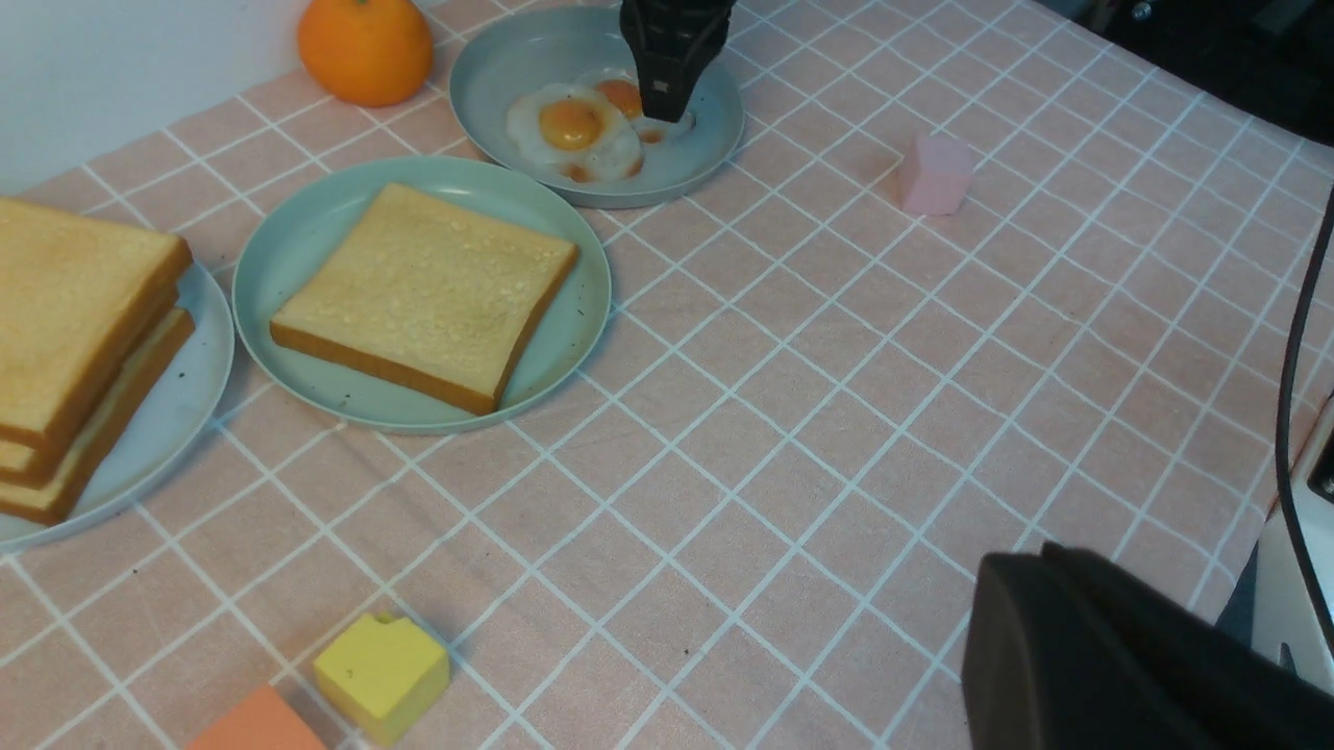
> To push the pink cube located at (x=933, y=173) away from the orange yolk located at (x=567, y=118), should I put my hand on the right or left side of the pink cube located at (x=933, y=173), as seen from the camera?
left
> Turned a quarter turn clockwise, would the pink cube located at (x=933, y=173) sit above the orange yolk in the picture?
no
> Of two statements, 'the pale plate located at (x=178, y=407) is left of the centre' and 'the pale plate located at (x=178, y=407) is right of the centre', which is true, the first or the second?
the first
